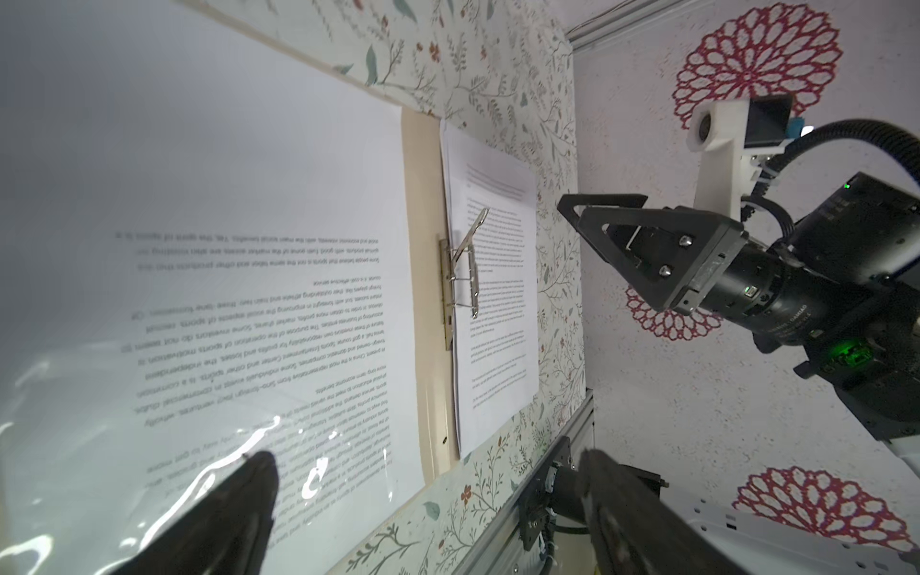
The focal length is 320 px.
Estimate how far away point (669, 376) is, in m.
0.659
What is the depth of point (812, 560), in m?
0.319
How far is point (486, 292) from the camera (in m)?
0.370
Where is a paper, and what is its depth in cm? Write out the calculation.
Location: (490, 180)
Edge pixels: (488, 146), (503, 423)
Apparent span = √((503 − 488)² + (423 − 146)²) = 277 px
Actual span ≈ 31.4 cm
Distance from the camera = focal length × actual span ÷ apparent span = 320 × 31.4 ÷ 277 = 36.3 cm
